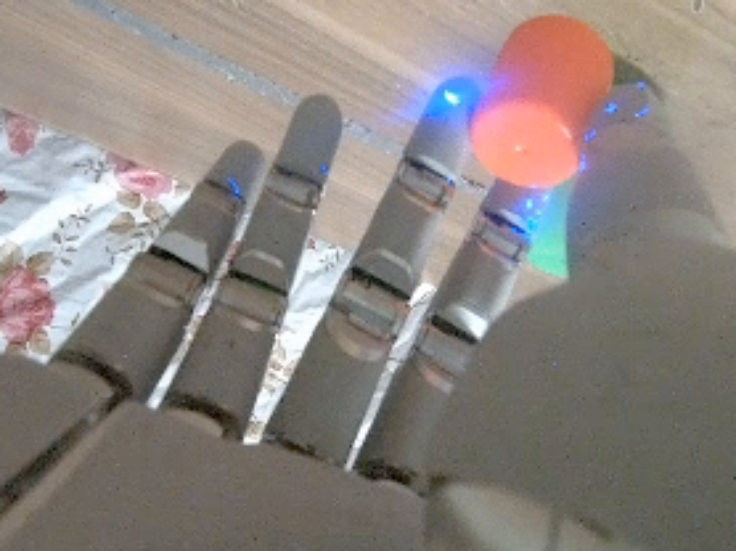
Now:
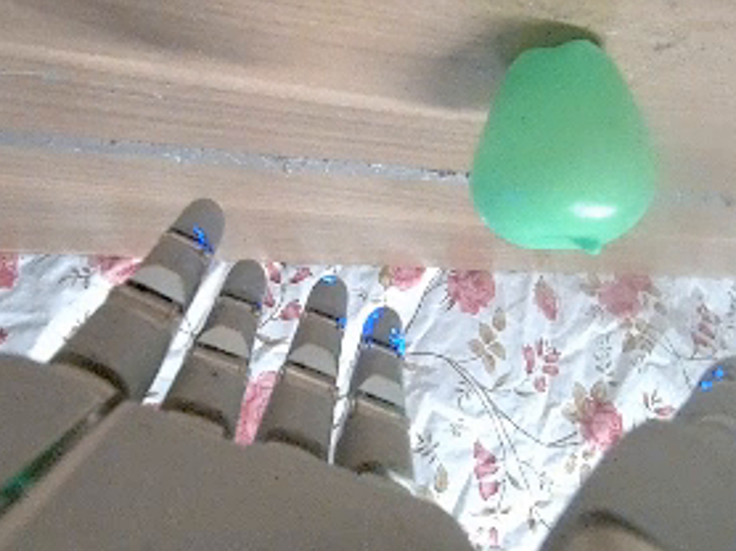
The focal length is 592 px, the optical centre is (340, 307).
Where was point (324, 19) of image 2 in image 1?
out of view
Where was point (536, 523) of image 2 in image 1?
out of view
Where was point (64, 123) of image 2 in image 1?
out of view
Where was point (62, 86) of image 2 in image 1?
out of view
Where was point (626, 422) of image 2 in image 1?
hidden
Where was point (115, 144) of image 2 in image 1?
[175, 39]
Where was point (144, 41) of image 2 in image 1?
out of view
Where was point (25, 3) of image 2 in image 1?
out of view
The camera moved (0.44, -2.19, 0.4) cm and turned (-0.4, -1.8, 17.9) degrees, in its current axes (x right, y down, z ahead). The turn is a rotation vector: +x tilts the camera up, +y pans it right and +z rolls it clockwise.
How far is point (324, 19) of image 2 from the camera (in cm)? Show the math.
Same point in image 1: out of view, so can't triangulate
Estimated depth ≈ 21.6 cm
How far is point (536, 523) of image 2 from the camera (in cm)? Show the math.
Same point in image 1: out of view, so can't triangulate
Estimated depth ≈ 64.3 cm
